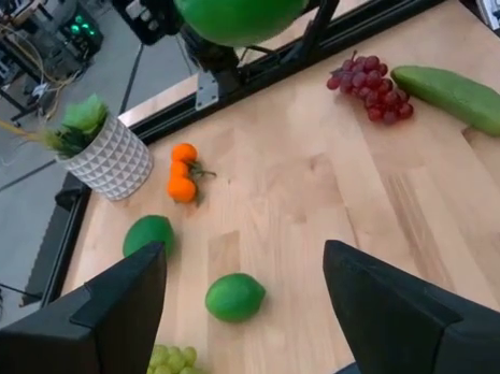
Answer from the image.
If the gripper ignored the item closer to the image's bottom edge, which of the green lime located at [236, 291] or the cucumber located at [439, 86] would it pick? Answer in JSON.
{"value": "the cucumber"}
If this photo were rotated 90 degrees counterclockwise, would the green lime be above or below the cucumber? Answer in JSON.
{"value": "below"}
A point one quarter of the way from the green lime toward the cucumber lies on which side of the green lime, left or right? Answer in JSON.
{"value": "right"}
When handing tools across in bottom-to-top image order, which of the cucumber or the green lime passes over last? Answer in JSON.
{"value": "the cucumber"}
